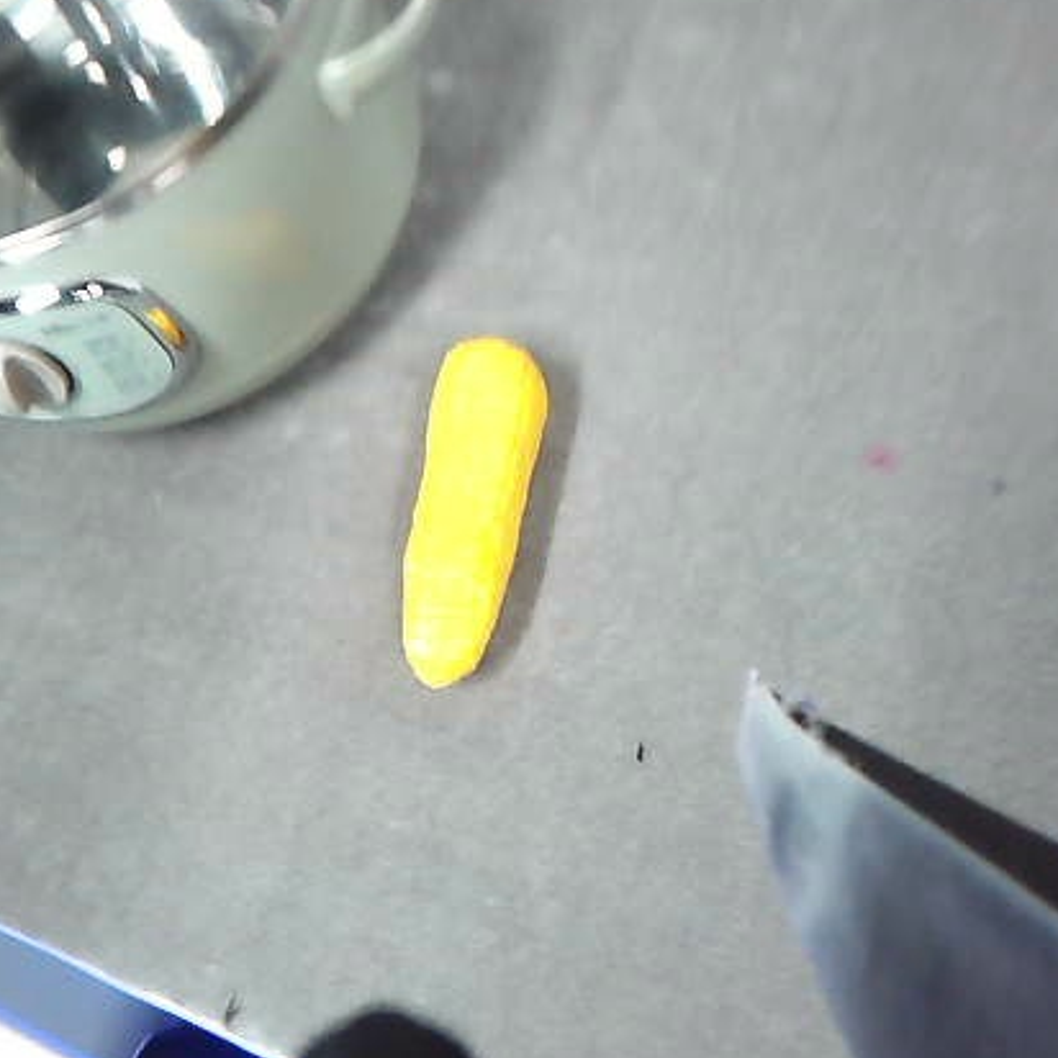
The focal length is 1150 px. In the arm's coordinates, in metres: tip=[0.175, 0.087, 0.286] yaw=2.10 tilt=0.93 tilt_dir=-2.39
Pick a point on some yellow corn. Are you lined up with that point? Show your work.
Yellow corn: at (489, 407)
Going straight down, the gripper lands at: (628, 1030)
Gap right in the image ≈ -0.024 m
Gap up in the image ≈ 0.199 m
Image right, in the arm's axes = (cos(yaw), sin(yaw)) = (cos(2.10), sin(2.10)) = (-0.505, 0.863)
Image up, in the arm's axes = (-sin(yaw), cos(yaw)) = (-0.863, -0.505)
Move = gap right · image right + gap up · image up = -0.024 · (-0.505, 0.863) + 0.199 · (-0.863, -0.505) = (-0.160, -0.121) m
Target = tip + move = (0.175, 0.087) + (-0.160, -0.121) = (0.015, -0.034) m
Length of the move = √((-0.160)² + (-0.121)²) = 0.201 m
Lined up (within 0.02 m)? 0.201 ≥ 0.02, so no
